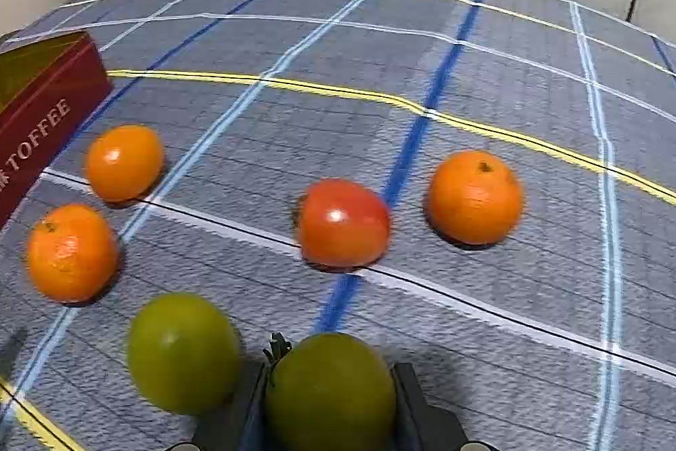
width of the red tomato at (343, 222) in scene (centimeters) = 3.3
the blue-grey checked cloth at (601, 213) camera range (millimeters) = 166
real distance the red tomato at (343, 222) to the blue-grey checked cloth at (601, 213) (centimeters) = 12.8
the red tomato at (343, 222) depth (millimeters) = 138
